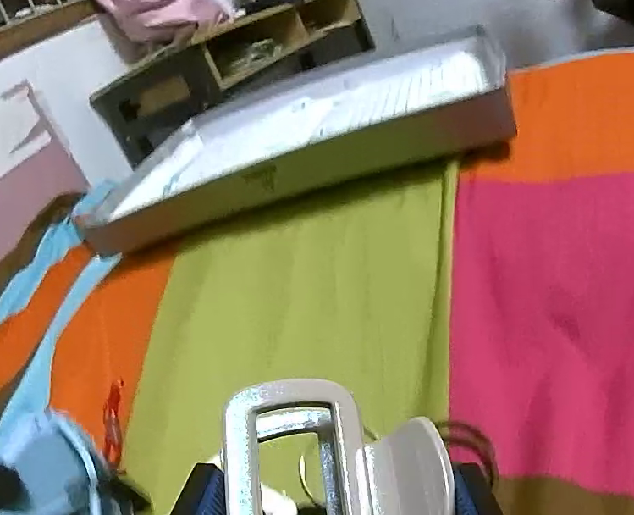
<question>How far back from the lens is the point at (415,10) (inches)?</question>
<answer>77.6</answer>
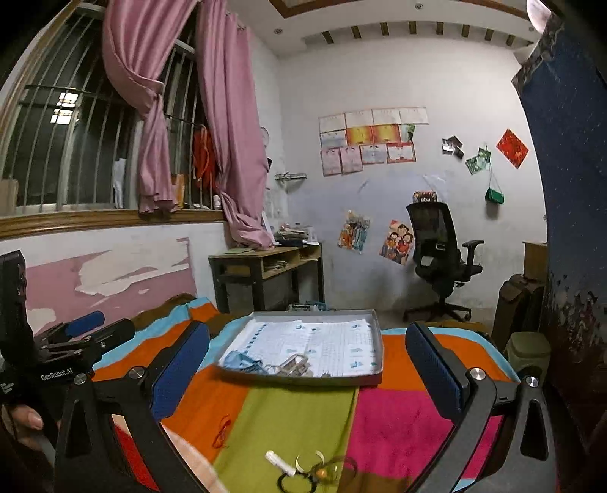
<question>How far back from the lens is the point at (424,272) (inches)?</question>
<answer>61.2</answer>
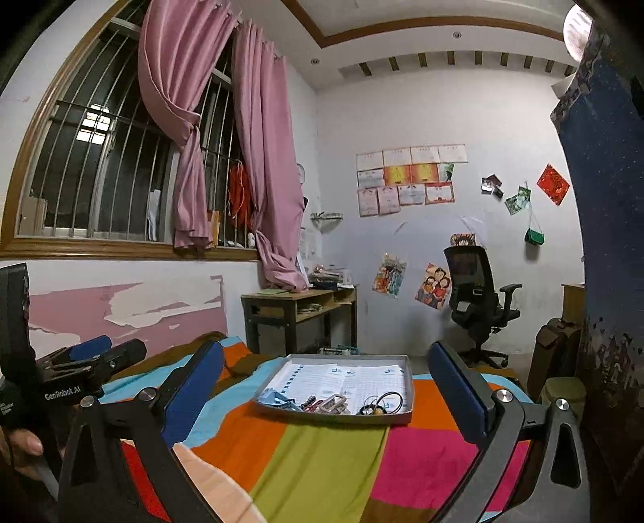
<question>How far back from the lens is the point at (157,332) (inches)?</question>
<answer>37.0</answer>
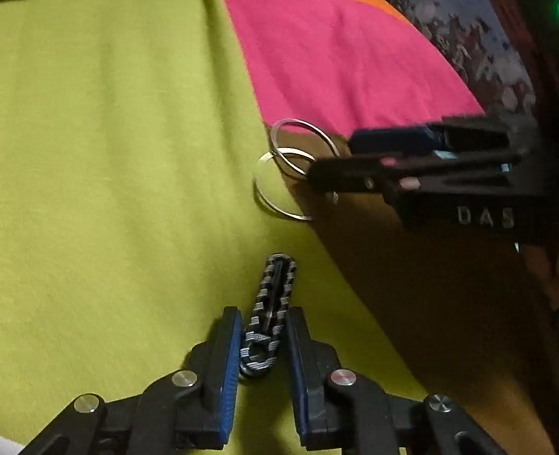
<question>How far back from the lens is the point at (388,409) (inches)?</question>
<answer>2.6</answer>
